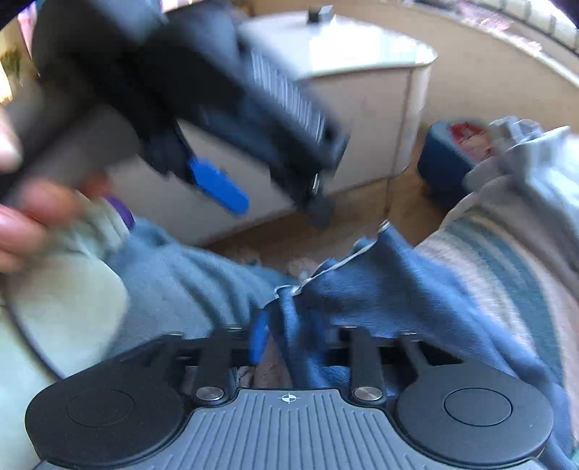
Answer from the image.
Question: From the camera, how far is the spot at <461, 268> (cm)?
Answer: It's about 18.9cm away.

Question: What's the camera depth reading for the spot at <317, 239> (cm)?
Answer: Somewhere near 67.9cm.

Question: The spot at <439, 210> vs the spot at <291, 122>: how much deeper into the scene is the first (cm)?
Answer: It's 61.4cm farther away.

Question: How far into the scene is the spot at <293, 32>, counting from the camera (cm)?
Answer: 43.7cm, roughly.

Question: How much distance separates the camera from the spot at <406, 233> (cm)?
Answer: The camera is 66.8cm from the spot at <406, 233>.

